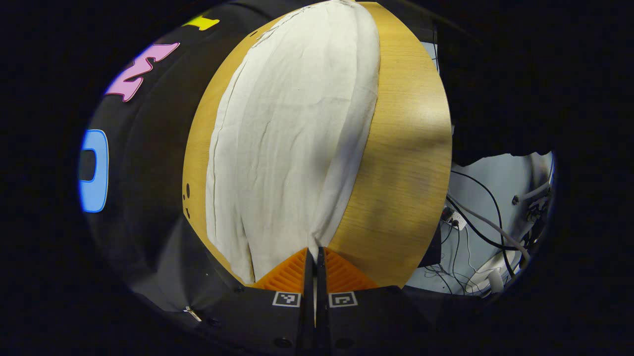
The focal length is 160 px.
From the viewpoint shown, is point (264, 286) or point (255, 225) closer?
point (264, 286)

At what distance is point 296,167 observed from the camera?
0.497 feet

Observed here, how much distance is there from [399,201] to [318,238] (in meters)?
0.079

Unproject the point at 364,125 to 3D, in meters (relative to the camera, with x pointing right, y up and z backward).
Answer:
(0.038, 0.051, -0.116)

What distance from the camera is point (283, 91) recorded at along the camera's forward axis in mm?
163

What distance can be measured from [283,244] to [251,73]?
0.324 metres

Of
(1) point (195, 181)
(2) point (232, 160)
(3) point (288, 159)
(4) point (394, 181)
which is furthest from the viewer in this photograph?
(1) point (195, 181)

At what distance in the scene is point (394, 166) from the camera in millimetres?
109

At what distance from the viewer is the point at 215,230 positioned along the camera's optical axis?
0.869 feet

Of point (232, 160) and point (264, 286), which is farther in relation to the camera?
point (232, 160)

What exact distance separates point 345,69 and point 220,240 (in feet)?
1.192

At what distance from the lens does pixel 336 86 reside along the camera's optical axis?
0.127 meters

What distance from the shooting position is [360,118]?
0.379 ft

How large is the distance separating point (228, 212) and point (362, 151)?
0.226 m

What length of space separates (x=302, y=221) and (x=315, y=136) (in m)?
0.091

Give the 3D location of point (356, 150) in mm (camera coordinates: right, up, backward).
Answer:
(31, 27, -121)

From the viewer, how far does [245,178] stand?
0.192 meters

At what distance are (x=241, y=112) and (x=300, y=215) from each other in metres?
0.204

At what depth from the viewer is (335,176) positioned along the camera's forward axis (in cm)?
12.6

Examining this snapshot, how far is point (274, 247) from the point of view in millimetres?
165

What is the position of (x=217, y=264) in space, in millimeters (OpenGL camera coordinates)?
(-430, -414, -494)

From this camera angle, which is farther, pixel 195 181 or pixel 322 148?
pixel 195 181

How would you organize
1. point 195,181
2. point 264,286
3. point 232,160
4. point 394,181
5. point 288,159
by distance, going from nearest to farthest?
point 264,286, point 394,181, point 288,159, point 232,160, point 195,181
